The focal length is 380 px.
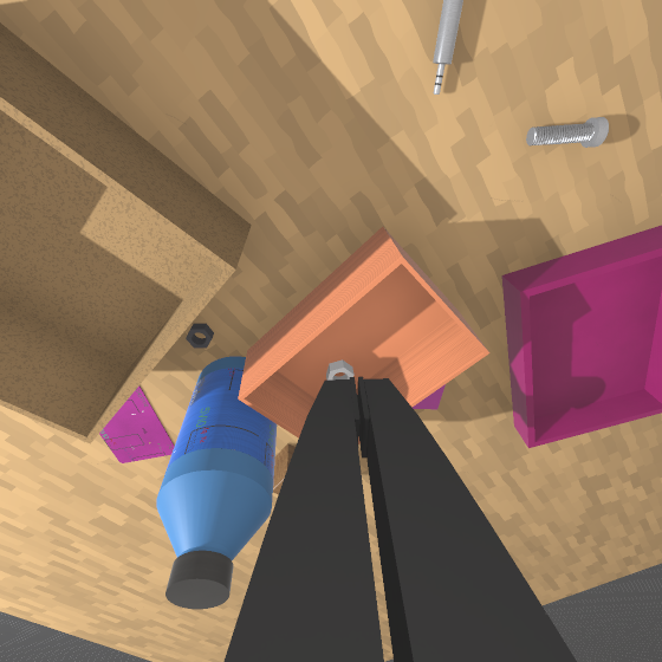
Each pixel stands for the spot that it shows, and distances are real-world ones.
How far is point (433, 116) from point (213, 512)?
0.816 feet

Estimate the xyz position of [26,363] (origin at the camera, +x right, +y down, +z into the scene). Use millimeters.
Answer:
(-188, 20, 235)

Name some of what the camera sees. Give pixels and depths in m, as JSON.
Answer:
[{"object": "bin", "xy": [362, 337], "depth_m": 0.291}, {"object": "tray", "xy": [586, 338], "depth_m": 0.308}, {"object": "bottle", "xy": [215, 486], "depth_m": 0.203}, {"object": "bolt", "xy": [571, 134], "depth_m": 0.217}, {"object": "plug", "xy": [446, 38], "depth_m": 0.192}, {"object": "nut", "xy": [339, 368], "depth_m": 0.293}]

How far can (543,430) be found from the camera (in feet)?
1.120

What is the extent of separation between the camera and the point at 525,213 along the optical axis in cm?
25.2

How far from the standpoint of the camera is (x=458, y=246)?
261mm

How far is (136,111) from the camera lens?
206mm

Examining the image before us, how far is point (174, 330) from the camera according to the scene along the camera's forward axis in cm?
19.7

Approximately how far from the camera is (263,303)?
27.3 cm

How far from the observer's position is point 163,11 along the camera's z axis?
185 mm

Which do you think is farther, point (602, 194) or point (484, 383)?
point (484, 383)

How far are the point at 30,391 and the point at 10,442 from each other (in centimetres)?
15.0

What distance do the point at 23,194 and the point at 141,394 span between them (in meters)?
0.158

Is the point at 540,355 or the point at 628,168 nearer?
the point at 628,168

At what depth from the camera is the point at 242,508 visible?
0.675 ft

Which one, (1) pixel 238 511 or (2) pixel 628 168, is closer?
(1) pixel 238 511

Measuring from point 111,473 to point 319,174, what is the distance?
0.325 meters

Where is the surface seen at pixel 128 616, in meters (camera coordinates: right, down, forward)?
(-0.266, 0.374, 0.499)
